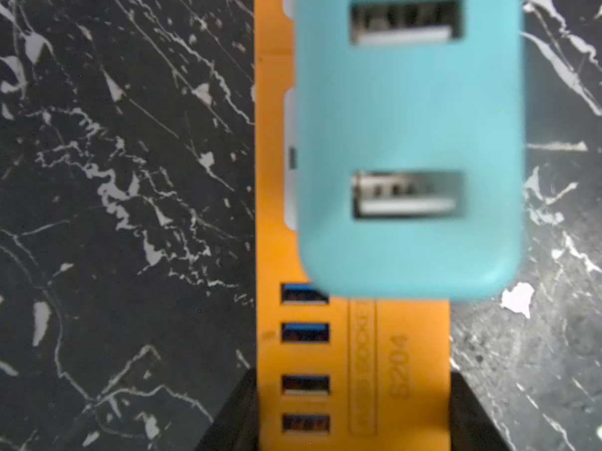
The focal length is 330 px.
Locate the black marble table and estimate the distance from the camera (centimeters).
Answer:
(69, 170), 12.7 centimeters

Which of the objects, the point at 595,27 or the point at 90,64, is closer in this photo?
the point at 595,27

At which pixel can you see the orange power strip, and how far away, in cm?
(407,407), 7.7 cm

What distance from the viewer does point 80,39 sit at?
0.123m

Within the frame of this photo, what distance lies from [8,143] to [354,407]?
0.138m

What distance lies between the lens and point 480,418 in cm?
7.3

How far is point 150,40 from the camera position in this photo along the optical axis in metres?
0.118

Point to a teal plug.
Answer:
(409,118)

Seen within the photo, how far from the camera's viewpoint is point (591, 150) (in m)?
0.091

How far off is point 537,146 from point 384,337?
2.97 inches

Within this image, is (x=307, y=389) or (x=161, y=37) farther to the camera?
(x=161, y=37)

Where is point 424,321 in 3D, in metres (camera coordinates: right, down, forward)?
(0.029, 0.021, 0.076)

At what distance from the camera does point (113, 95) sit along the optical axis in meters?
0.122

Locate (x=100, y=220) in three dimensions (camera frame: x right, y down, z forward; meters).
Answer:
(-0.065, -0.002, 0.126)

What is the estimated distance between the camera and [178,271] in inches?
4.79

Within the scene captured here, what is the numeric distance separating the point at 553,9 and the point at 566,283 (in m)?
0.082

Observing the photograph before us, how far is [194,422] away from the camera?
0.124m

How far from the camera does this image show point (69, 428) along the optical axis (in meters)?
0.134

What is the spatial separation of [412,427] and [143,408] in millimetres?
94
